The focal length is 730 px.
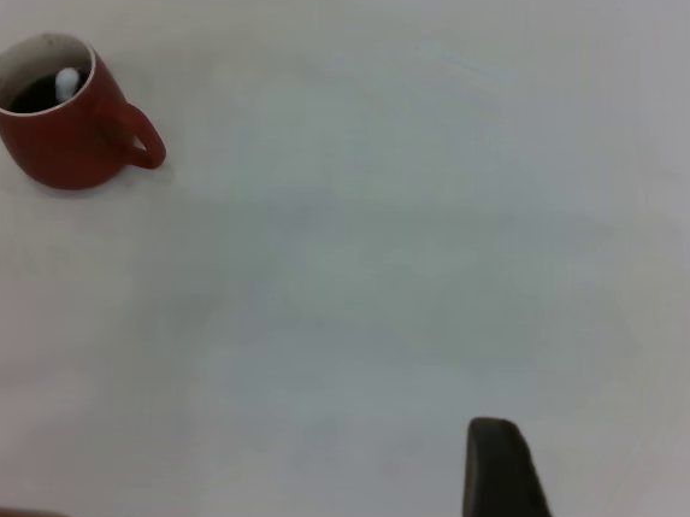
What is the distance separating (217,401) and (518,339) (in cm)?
21.2

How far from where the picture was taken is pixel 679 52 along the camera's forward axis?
2.094ft

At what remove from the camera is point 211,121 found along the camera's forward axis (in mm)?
608

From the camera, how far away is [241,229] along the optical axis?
0.558 m

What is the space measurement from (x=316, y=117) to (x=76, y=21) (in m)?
0.244

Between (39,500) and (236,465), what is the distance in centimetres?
12.5

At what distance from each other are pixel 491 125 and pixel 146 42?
0.310m

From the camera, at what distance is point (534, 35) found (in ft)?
2.131

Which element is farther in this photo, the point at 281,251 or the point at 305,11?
the point at 305,11

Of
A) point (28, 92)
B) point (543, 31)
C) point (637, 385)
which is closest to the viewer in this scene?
point (637, 385)

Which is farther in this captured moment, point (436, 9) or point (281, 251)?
point (436, 9)

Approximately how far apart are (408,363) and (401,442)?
5.5cm

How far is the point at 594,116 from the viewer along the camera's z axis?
0.605 metres

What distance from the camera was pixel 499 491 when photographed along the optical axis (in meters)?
0.105

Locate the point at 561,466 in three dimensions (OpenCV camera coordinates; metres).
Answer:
(0.138, 0.133, 0.470)

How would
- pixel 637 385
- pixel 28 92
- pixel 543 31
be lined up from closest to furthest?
pixel 637 385 < pixel 28 92 < pixel 543 31

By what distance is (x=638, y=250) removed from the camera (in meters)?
0.545

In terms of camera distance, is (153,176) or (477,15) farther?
(477,15)

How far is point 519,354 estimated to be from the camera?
0.507 meters

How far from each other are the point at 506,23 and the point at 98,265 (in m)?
0.406

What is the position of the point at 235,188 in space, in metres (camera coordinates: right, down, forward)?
(-0.086, -0.055, 0.577)

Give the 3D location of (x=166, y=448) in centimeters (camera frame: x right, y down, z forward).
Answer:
(-11.6, 12.4, 47.8)

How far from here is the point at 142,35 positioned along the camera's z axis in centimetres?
65.6
